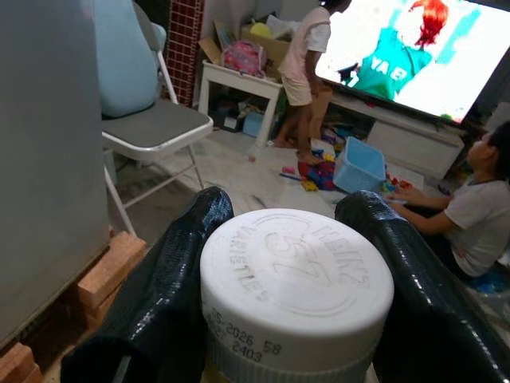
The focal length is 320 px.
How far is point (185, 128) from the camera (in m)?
1.068
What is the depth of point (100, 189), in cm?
74.3
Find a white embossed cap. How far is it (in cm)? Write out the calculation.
Location: (298, 287)
Edges: (202, 296), (392, 296)
Span in the image = 392 - 202 = 190 px
Actual span ≈ 3.4 cm
Depth = focal length · actual span / span in the image = 320 · 3.4 / 190 = 5.7 cm
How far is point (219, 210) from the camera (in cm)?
8.4
